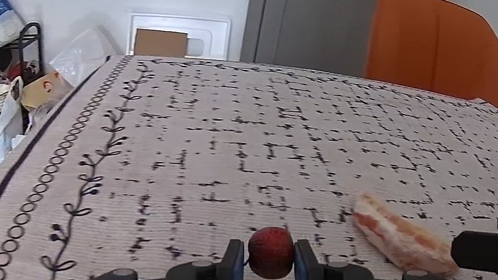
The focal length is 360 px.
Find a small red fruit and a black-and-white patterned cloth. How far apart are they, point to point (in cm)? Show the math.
Small red fruit: at (270, 247), depth ~ 14.0 cm
Black-and-white patterned cloth: at (162, 161), depth ~ 26.2 cm
Gap in the image plane ~ 8.8 cm
Depth gap = 26.2 - 14.0 = 12.2 cm
Distance = sqrt(gap in the image plane**2 + depth gap**2) = sqrt(8.8**2 + 12.2**2) = 15.0 cm
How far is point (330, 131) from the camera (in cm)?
35.1
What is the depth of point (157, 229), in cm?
20.2
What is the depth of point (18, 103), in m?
1.257
